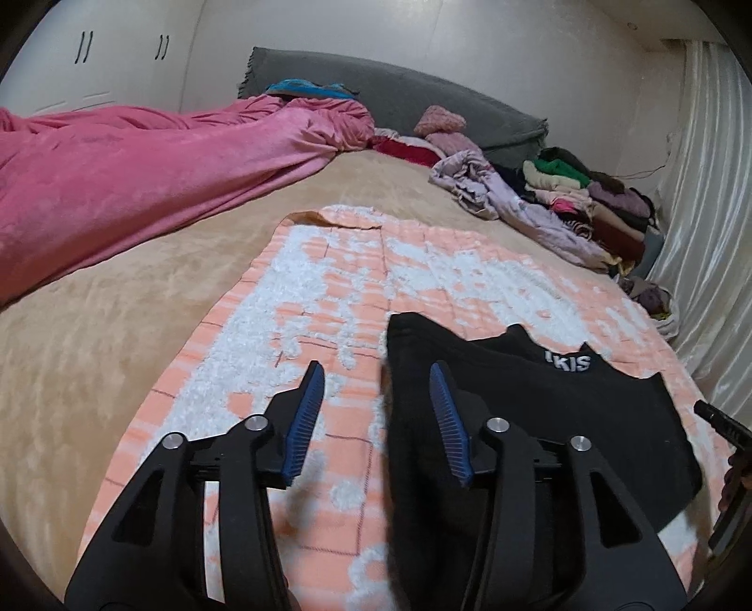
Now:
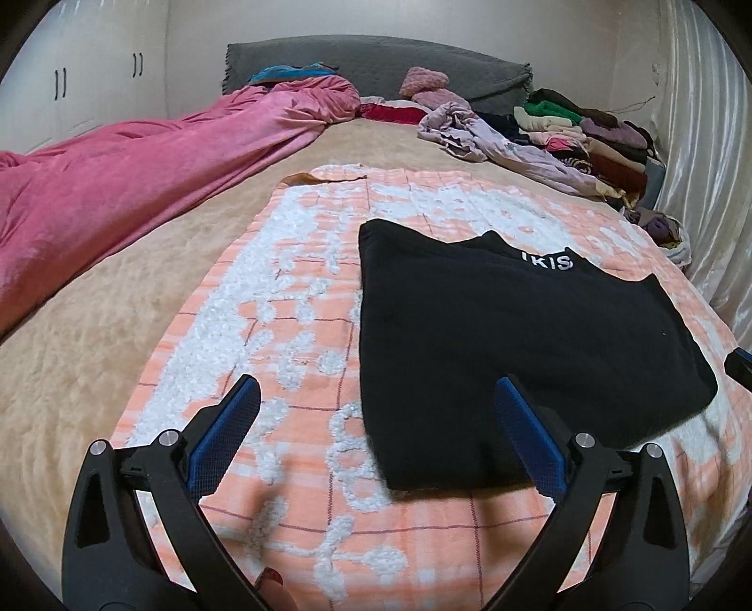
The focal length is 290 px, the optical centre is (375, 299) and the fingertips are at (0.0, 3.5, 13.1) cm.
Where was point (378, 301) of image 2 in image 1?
[409, 414]
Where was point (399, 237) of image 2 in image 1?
[436, 339]
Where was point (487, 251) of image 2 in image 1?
[517, 356]
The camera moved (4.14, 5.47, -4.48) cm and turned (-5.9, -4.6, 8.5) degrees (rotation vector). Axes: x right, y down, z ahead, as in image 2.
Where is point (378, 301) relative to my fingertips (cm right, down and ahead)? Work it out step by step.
In image 1: (409, 414)
Lens distortion: too large to triangulate
Estimated depth ~ 21.2 cm
Right of the camera = (x - centre x) * depth / focal length = (378 - 375) * 21.2 / 290 = 0.2 cm
Down from the camera = (y - centre y) * depth / focal length = (301 - 299) * 21.2 / 290 = 0.1 cm
Offset = (right, down, depth) - fingertips = (0.2, 0.1, 21.2) - (0.0, 3.5, 13.1) = (0.2, -3.4, 8.1) cm
Between the fingers? no
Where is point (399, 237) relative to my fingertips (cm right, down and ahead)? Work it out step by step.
In image 1: (436, 339)
Lens distortion: small
Without the rotation = (436, 339) rotated by (5.9, 4.6, -8.5) degrees = (463, 298)
Shift in x = 463 - 399 = 64 px
Pixels from centre = 463 - 375 = 88 px
Depth = (focal length * move right - pixels from centre * move ahead) / shift = (290 * 4.14 - 88 * (-4.48)) / 64 = (1200.6 - (-394.24)) / 64 = 1594.84 / 64 = 24.9 cm
Right of the camera = (x - centre x) * depth / focal length = (399 - 375) * 24.9 / 290 = 2.1 cm
Down from the camera = (y - centre y) * depth / focal length = (237 - 299) * 24.9 / 290 = -5.3 cm
Offset = (right, down, depth) - fingertips = (2.1, -5.3, 24.9) - (0.0, 3.5, 13.1) = (2.1, -8.8, 11.8) cm
Between the fingers? no
